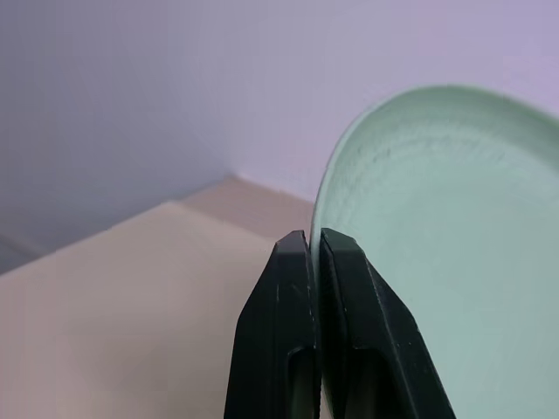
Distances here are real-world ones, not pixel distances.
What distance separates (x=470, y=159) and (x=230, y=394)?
0.149m

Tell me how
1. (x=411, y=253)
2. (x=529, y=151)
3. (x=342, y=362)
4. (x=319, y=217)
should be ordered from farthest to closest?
(x=529, y=151)
(x=411, y=253)
(x=319, y=217)
(x=342, y=362)

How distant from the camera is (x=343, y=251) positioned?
79mm

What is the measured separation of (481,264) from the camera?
0.457ft

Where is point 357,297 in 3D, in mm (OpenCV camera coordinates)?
(15, 17, 68)

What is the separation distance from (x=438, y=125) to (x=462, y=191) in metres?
0.031

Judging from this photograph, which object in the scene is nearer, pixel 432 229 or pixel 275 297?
pixel 275 297

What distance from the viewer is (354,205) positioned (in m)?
0.123

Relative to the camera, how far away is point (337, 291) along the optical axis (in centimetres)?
7.0

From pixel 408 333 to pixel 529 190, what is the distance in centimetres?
14.6

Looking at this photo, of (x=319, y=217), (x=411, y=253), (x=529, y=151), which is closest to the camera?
(x=319, y=217)

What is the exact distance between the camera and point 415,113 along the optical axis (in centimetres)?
14.3

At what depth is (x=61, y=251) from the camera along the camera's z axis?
38.5 centimetres

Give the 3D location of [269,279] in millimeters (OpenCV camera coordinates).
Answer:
(-2, 14, 72)

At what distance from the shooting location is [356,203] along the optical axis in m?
0.125

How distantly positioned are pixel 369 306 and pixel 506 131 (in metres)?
0.144

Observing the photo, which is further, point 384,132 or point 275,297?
point 384,132

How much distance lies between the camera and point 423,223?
0.136 metres

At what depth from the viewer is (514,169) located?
166mm

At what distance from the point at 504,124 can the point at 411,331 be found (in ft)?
0.467

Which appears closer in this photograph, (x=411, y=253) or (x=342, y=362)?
(x=342, y=362)

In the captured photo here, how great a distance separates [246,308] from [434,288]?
8.7 cm

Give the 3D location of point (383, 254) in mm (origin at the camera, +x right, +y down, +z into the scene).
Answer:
(37, 15, 124)
